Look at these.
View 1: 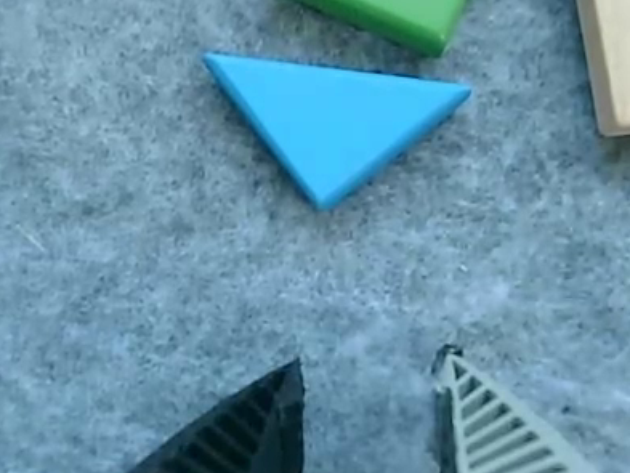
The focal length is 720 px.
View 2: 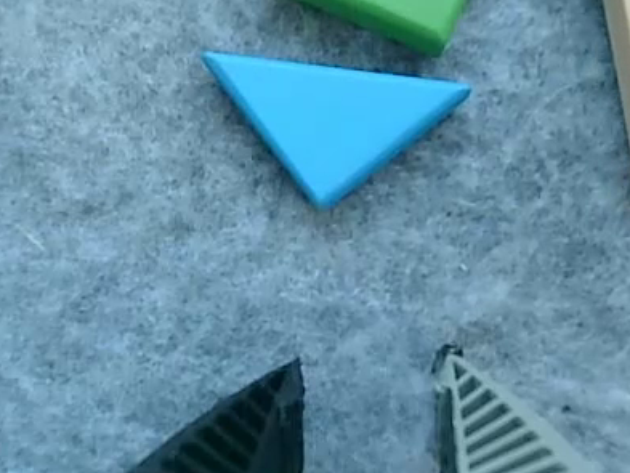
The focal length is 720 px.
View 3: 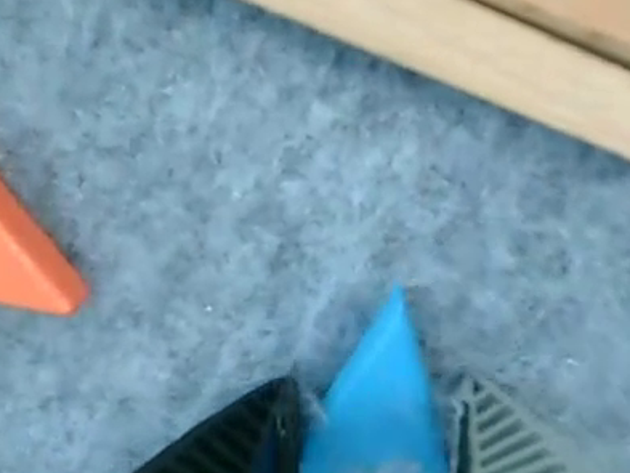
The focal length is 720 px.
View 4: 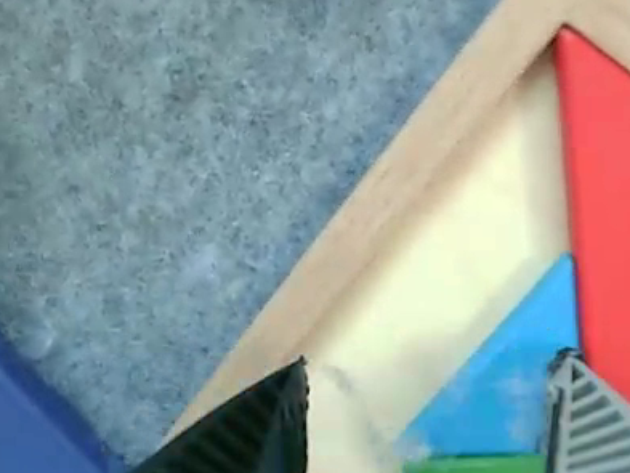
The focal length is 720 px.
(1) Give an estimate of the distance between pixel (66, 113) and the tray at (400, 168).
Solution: 6.6 centimeters.
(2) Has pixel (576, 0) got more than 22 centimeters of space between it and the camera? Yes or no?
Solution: No.
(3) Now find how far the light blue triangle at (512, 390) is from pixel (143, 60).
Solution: 9.0 centimeters.
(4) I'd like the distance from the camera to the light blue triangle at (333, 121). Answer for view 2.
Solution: 12.3 centimeters.
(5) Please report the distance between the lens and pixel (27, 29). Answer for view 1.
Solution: 13.5 centimeters.
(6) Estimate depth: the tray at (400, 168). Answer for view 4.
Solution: 12.3 centimeters.
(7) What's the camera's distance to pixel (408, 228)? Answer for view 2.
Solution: 12.9 centimeters.
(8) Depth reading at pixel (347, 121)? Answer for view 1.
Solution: 12.3 centimeters.
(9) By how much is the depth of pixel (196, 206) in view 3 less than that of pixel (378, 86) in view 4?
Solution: 2.5 centimeters.
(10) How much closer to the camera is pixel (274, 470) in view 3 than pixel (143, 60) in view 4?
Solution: 2.8 centimeters.
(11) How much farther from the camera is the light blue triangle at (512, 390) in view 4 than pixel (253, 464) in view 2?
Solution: 2.5 centimeters.
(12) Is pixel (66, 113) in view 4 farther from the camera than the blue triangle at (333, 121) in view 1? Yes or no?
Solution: Yes.
